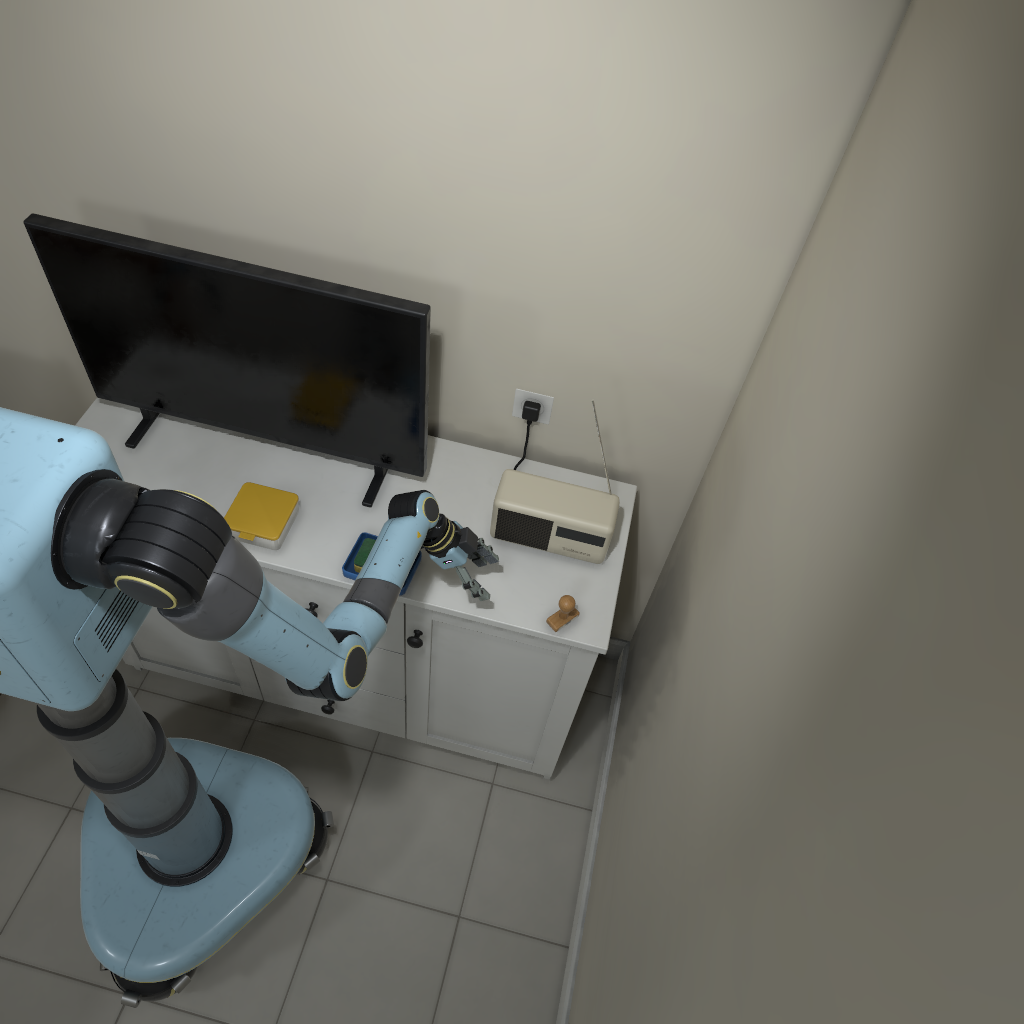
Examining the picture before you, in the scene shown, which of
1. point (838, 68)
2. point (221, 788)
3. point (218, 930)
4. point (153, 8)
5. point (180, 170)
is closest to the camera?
point (838, 68)

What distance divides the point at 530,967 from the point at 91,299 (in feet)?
5.655

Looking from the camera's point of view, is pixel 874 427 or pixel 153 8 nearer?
pixel 874 427

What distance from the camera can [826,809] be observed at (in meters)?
0.684

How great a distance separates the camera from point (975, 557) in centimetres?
54.2

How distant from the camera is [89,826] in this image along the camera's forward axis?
1784 mm

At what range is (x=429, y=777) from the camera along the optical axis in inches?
85.83

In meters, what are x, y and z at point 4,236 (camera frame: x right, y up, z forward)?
(-1.056, 0.573, 1.715)

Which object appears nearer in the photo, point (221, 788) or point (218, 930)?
point (218, 930)

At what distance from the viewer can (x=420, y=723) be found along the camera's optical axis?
206.3 cm

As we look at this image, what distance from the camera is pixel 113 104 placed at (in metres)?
1.418

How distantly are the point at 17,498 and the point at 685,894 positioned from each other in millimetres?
908

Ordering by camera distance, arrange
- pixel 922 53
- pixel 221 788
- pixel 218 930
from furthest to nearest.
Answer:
pixel 221 788, pixel 218 930, pixel 922 53

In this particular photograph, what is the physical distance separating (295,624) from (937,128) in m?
0.878

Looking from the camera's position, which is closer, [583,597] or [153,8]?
[153,8]

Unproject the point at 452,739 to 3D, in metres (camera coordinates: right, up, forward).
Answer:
(-0.153, -0.584, 2.116)

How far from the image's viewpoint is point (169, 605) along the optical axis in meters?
0.836

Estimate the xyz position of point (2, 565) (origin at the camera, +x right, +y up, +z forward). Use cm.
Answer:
(-46.4, -4.9, 75.1)

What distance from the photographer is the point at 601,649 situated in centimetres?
155.9

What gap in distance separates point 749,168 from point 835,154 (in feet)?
0.399

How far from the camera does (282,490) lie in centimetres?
164.8

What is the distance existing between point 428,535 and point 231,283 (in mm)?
548

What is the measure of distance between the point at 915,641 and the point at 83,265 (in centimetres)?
145.5
